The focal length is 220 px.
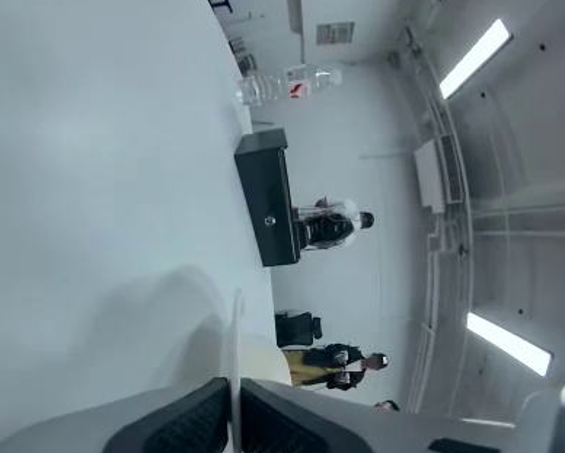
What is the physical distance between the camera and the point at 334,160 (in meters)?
3.150

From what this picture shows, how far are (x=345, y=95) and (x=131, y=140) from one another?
3739 millimetres

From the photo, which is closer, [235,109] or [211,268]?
[211,268]

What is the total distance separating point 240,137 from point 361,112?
336.9 centimetres

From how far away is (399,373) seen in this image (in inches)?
118.01

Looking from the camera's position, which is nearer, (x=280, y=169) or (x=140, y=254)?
(x=140, y=254)

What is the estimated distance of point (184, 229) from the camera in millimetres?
141

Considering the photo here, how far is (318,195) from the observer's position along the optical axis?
3.144m

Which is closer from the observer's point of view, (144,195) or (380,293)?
(144,195)

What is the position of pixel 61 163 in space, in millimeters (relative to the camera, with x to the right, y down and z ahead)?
(-76, -28, 56)

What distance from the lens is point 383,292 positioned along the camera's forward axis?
306.1 centimetres

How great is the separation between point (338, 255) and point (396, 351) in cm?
180.2

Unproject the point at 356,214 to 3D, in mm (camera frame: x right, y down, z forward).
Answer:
(668, -115, 2057)

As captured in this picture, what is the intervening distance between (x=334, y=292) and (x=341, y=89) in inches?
115.22

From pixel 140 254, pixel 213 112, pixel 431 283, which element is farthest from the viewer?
pixel 431 283

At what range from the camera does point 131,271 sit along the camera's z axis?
84 millimetres

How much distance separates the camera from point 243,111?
472 millimetres

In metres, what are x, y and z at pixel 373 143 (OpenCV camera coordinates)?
(1.295, -1.182, 3.138)

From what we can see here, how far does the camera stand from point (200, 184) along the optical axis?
0.179 meters

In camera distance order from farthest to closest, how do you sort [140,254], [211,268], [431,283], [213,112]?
[431,283], [213,112], [211,268], [140,254]

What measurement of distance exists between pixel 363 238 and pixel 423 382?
2.314 metres

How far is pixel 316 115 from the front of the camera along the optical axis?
10.413 feet

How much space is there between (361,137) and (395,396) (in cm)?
408.8
